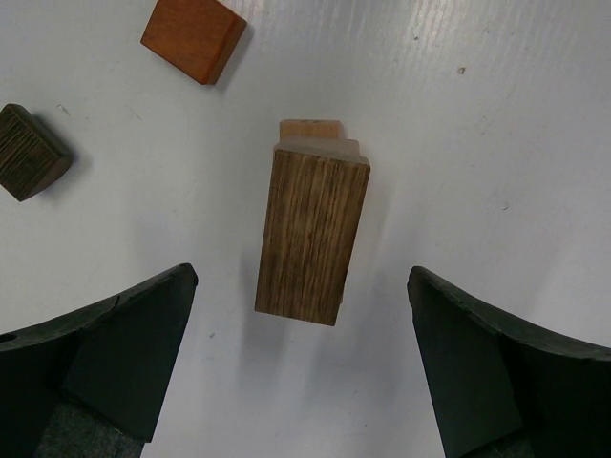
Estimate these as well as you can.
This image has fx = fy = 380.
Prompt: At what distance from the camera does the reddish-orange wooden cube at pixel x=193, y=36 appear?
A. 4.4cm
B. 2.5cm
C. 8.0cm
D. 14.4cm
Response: D. 14.4cm

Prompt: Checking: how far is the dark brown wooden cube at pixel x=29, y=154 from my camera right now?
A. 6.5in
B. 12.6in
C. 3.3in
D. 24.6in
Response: A. 6.5in

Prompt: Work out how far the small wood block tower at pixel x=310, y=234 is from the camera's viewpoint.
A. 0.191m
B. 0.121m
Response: B. 0.121m

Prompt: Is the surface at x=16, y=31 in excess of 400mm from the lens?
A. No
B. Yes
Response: A. No

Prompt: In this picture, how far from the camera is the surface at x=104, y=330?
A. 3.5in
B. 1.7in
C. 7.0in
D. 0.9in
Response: A. 3.5in

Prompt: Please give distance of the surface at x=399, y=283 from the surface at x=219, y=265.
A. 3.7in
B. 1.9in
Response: A. 3.7in

